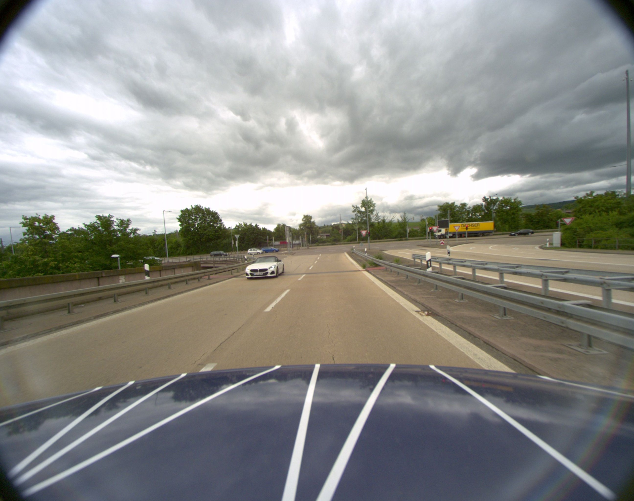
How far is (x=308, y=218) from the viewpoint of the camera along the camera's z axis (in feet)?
232

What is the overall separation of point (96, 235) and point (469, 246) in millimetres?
51671

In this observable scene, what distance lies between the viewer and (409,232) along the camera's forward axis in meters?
67.8

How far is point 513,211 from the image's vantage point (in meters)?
61.4

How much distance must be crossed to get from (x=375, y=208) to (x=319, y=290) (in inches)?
2399

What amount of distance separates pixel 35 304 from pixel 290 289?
23.2 feet

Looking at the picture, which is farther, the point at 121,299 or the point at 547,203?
the point at 547,203

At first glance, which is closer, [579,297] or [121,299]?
[579,297]

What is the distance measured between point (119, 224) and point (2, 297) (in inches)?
1343

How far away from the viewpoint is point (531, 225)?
202 feet

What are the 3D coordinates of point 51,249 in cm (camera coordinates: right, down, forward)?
(-2916, -37, 2438)

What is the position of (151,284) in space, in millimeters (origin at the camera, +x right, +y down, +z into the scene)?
(-6312, 1191, 8418)

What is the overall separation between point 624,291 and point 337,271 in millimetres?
11924

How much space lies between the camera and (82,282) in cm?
716

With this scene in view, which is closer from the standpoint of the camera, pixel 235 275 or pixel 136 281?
pixel 136 281

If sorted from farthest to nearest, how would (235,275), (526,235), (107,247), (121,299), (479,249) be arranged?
(526,235) > (107,247) > (479,249) > (235,275) > (121,299)

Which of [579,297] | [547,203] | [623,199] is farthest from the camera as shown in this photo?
[547,203]

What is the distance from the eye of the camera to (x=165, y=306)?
745 centimetres

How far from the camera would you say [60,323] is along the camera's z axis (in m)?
5.65

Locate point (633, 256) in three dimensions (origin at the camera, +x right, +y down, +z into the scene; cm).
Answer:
(2172, 22, 1535)

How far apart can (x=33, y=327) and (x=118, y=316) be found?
4.95 ft

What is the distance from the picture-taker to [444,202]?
64991mm

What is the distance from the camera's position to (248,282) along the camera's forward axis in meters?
12.8
